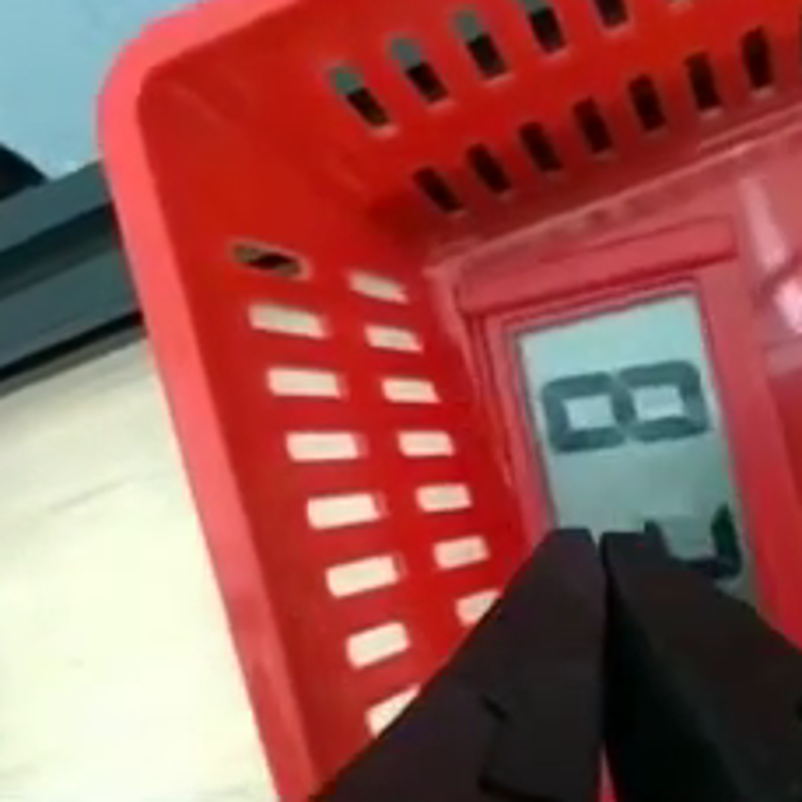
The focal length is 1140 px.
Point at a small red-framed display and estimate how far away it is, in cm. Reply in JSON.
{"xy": [621, 348], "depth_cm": 13.6}
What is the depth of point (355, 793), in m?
0.061
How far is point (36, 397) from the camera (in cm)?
17.4
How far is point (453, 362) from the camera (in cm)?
14.7
